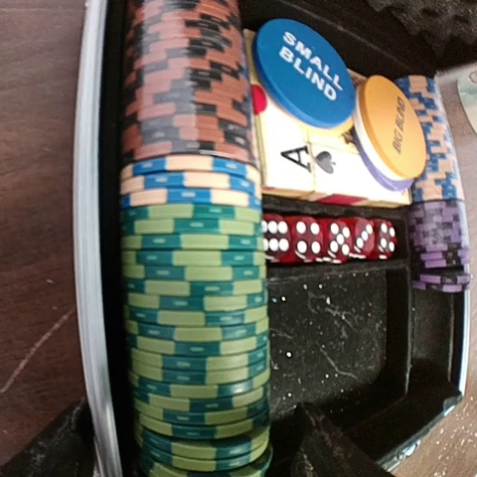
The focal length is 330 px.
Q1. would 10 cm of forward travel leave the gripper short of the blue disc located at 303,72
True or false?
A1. False

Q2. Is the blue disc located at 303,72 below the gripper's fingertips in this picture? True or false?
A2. False

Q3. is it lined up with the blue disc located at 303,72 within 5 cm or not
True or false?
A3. False

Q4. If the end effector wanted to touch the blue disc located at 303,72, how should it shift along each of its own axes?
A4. Right by 3.9 cm; up by 10.1 cm; forward by 5.7 cm

